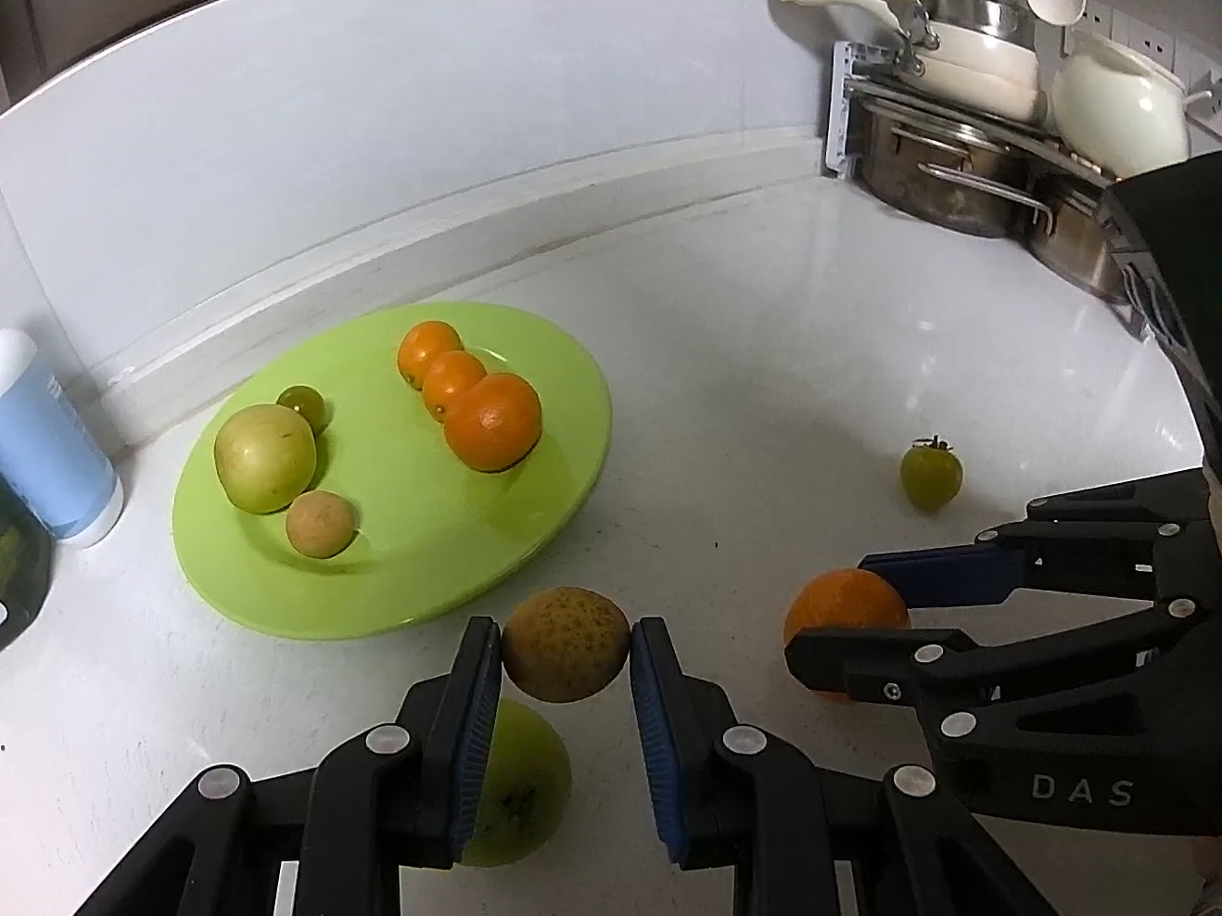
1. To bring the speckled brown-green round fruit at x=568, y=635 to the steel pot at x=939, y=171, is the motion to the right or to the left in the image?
Right
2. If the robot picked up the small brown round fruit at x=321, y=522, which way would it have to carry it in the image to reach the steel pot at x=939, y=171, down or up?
Up
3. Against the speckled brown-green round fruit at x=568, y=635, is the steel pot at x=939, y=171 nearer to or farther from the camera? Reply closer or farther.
Farther
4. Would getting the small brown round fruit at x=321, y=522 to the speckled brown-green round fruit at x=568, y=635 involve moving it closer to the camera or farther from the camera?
Closer
